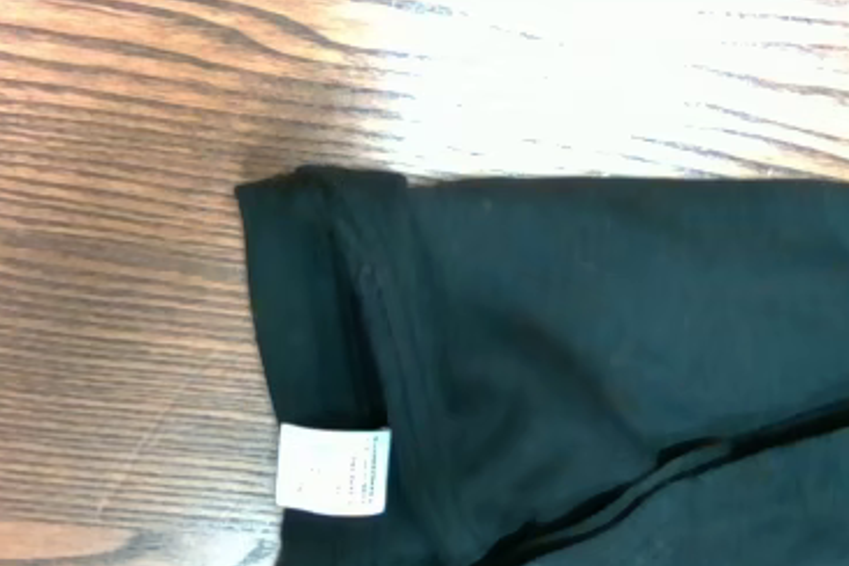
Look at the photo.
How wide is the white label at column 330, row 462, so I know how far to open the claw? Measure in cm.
3.2
